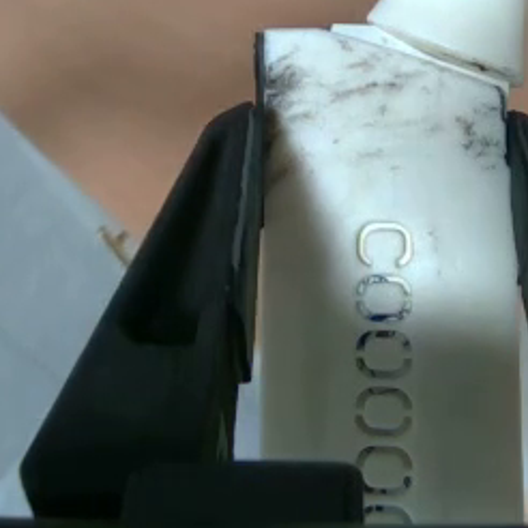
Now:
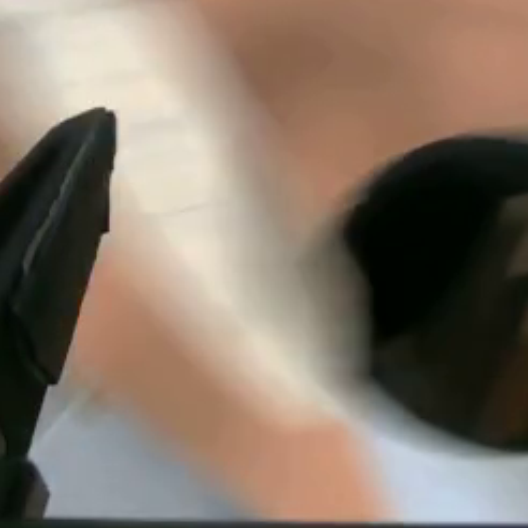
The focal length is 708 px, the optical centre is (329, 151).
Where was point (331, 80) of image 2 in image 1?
hidden
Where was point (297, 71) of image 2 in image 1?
hidden
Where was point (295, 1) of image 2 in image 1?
out of view
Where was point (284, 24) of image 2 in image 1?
out of view
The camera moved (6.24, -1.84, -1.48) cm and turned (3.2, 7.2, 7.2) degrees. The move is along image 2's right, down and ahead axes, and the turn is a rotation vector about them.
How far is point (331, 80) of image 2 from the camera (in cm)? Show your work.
Match in image 1: hidden, so can't triangulate
Depth by eye ≈ 72.5 cm
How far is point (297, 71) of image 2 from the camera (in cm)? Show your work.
Match in image 1: hidden, so can't triangulate
Depth by eye ≈ 74.5 cm
